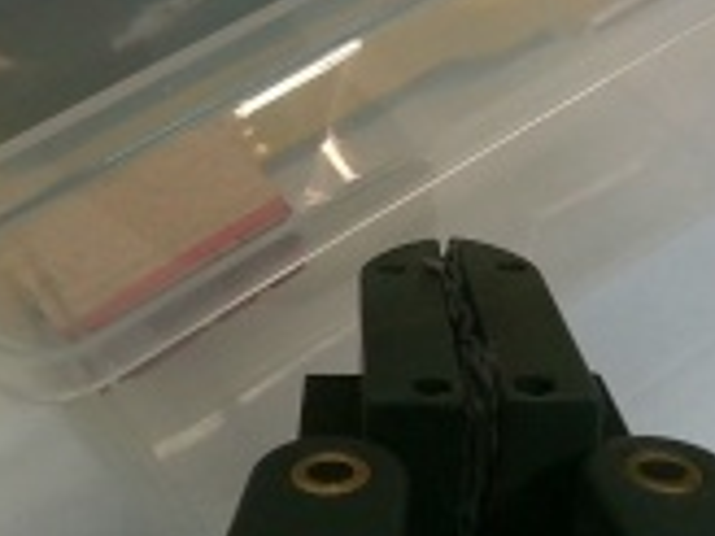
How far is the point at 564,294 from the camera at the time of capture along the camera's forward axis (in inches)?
6.90

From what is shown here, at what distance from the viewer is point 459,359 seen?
0.09 metres

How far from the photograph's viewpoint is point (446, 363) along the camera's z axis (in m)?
0.09

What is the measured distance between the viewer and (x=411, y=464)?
7.9cm

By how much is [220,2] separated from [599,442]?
0.526 ft

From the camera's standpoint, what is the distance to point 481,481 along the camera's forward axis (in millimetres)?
80

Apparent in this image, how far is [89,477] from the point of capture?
16.3cm

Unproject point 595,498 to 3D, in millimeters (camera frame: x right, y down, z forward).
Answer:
(18, 17, 71)

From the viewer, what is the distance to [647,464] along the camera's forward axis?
0.07 meters

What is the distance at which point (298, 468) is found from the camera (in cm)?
7.3

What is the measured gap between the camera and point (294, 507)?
0.225ft

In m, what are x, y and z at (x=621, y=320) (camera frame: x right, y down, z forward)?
(0.048, 0.010, 0.172)

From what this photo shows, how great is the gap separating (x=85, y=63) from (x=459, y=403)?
153 mm

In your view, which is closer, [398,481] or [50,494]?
[398,481]

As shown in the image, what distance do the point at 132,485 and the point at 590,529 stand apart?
109 mm

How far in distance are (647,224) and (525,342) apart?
0.337 feet

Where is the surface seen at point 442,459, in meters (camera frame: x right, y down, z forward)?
(0.007, 0.016, 0.079)

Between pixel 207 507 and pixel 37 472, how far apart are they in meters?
0.03
